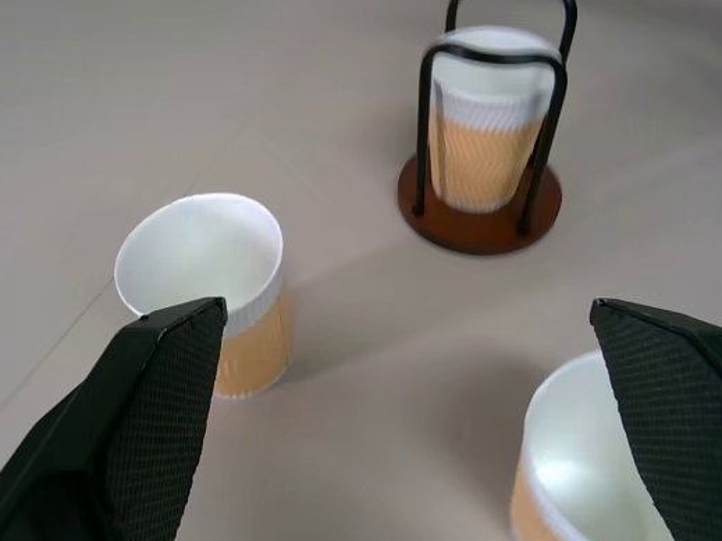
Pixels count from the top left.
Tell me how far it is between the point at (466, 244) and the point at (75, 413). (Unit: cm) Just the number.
29.4
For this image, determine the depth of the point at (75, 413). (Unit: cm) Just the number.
6.3
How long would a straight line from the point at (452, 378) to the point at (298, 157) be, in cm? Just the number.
20.3
